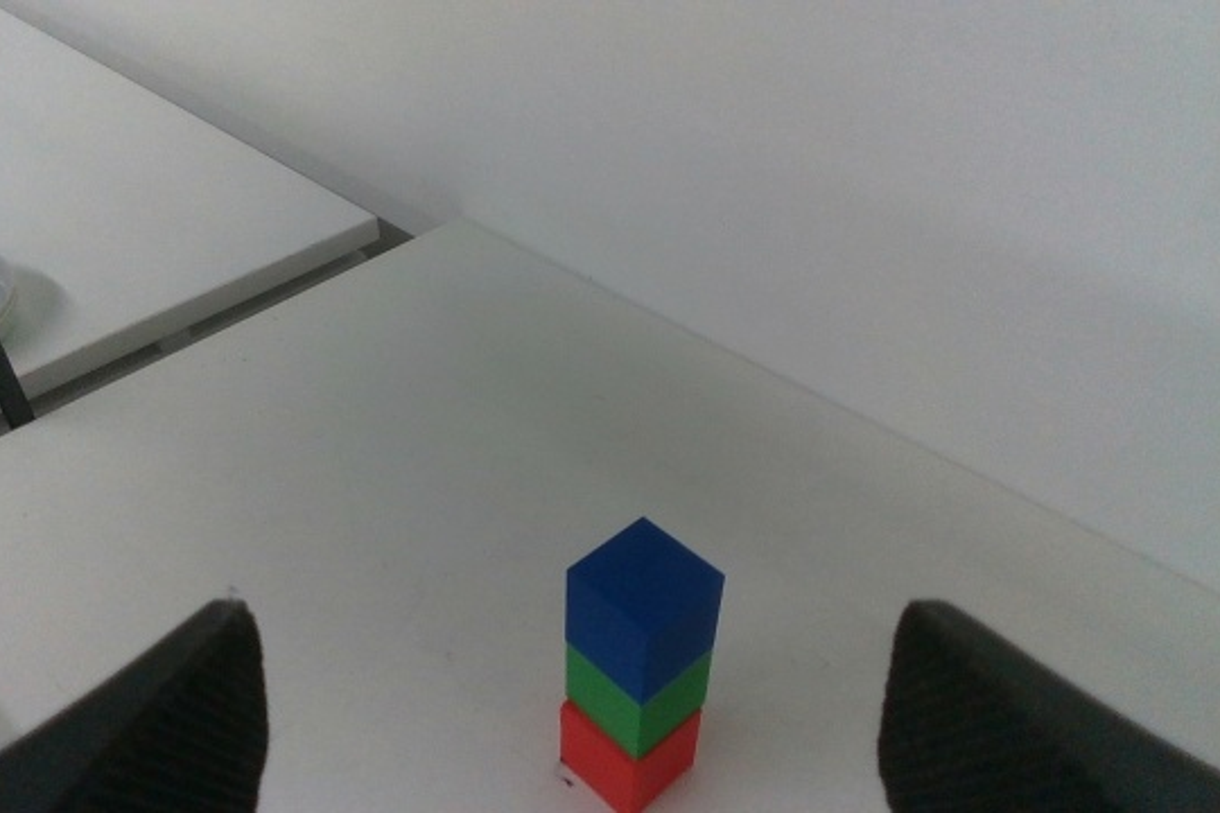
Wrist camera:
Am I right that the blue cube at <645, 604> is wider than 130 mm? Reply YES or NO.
NO
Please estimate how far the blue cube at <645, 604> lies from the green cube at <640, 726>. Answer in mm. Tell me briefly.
Approximately 72 mm.
